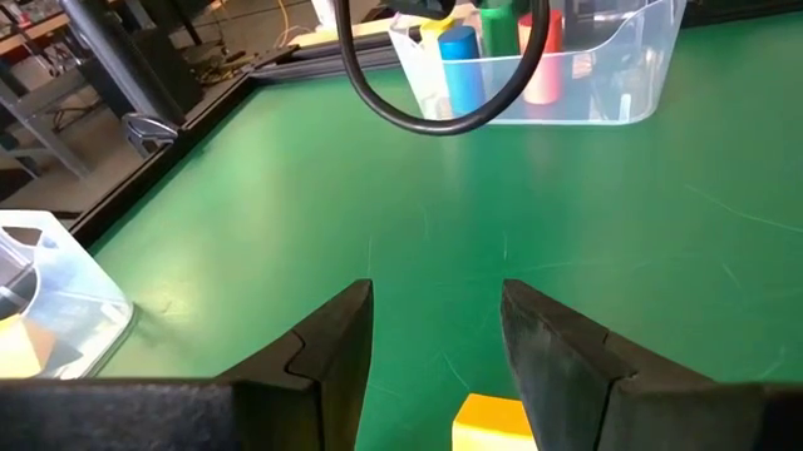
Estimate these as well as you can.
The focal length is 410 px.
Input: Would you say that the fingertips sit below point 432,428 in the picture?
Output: No.
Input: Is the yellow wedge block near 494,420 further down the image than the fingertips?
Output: Yes.
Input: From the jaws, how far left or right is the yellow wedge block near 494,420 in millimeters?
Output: Just about 23 millimeters to the right.
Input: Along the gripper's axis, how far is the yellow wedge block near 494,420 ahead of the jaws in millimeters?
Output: 20 millimeters along the approach axis.
